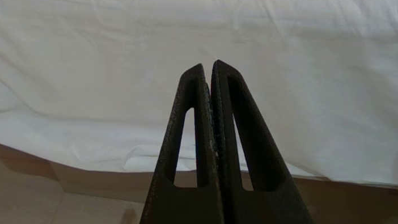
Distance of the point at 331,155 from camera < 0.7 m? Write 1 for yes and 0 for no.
1
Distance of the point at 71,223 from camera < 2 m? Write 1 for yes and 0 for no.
1
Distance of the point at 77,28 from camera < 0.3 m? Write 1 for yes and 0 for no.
0
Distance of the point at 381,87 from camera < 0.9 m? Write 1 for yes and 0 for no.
1
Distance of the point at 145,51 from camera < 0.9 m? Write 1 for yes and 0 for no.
1
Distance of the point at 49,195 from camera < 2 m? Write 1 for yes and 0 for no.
1
